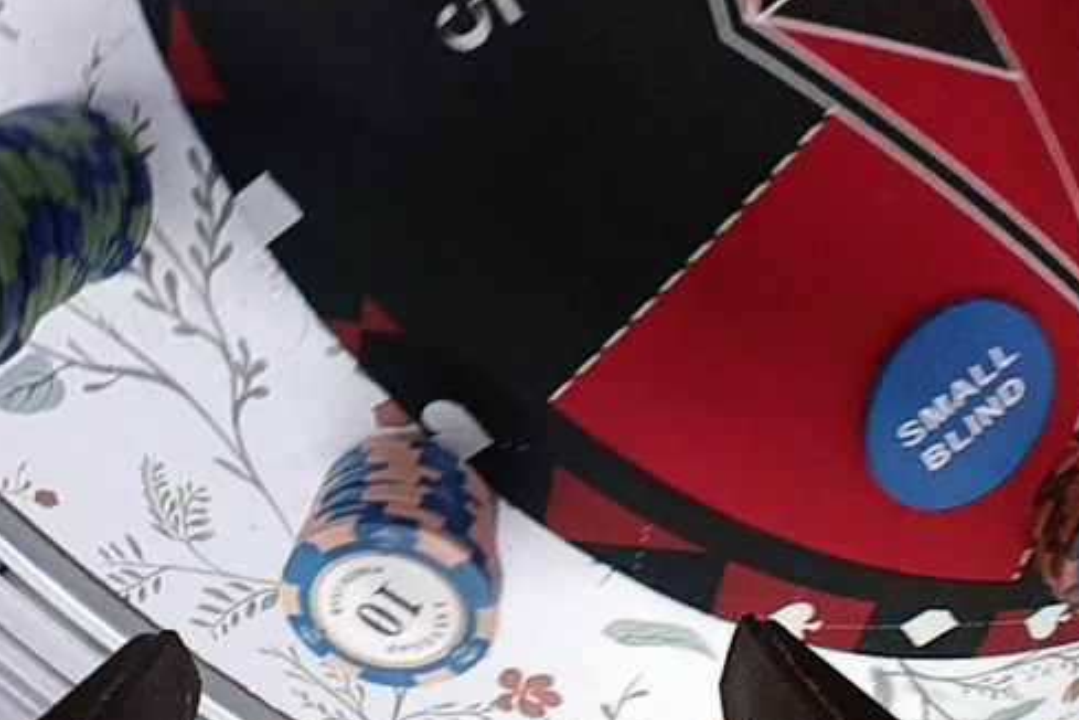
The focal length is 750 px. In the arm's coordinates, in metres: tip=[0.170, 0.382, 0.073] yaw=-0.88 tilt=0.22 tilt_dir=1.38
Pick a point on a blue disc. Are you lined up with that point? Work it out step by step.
Blue disc: pixel (963, 392)
Where the gripper would land: (478, 553)
Error right in the picture: about 0.100 m
Error up in the picture: about 0.017 m
Picture right, in the arm's axes = (cos(yaw), sin(yaw)) = (cos(-0.88), sin(-0.88)) = (0.637, -0.771)
Picture up, in the arm's axes = (-sin(yaw), cos(yaw)) = (0.771, 0.637)
Move = error right * picture right + error up * picture up = 0.100 * (0.637, -0.771) + 0.017 * (0.771, 0.637) = (0.077, -0.066) m
Goal = tip + move = (0.170, 0.382) + (0.077, -0.066) = (0.247, 0.316) m
Length of the move = sqrt(0.077^2 + (-0.066)^2) = 0.101 m
Lined up (within 0.02 m)? 0.101 >= 0.02, so no
